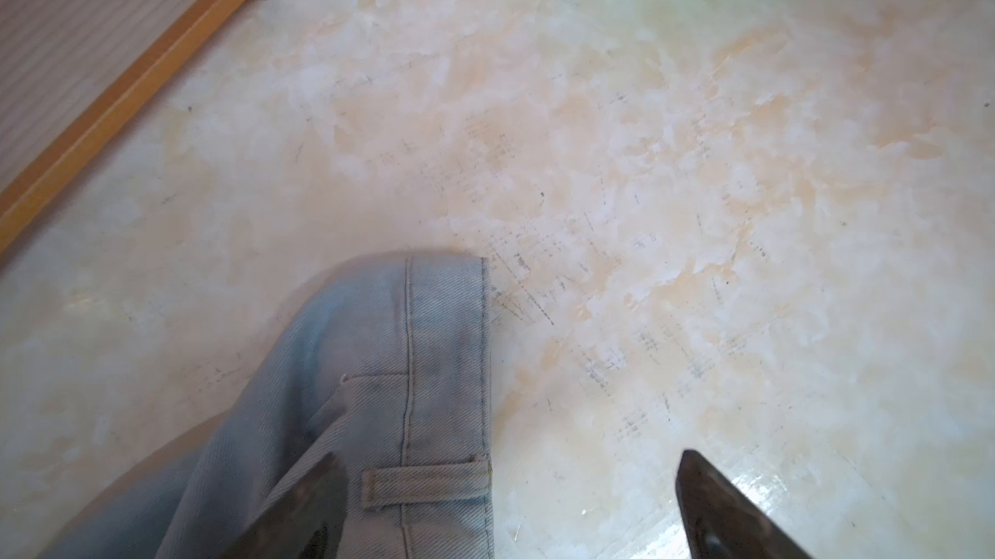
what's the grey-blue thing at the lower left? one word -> Clothing
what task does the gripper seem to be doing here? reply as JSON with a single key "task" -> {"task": "handling a garment"}
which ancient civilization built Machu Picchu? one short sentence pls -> Machu Picchu was built by the Inca.
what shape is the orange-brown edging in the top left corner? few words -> Long, straight, narrow strip
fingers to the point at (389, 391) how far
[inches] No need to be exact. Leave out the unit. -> 4
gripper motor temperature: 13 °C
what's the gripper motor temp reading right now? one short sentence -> The gripper motor temperature is 13 °C.
